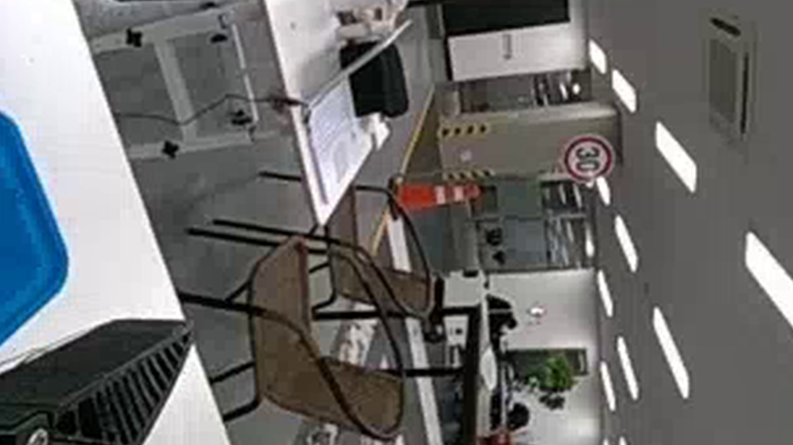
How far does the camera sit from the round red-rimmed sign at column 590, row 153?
502.2 centimeters
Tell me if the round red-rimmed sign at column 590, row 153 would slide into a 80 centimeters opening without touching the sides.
Yes
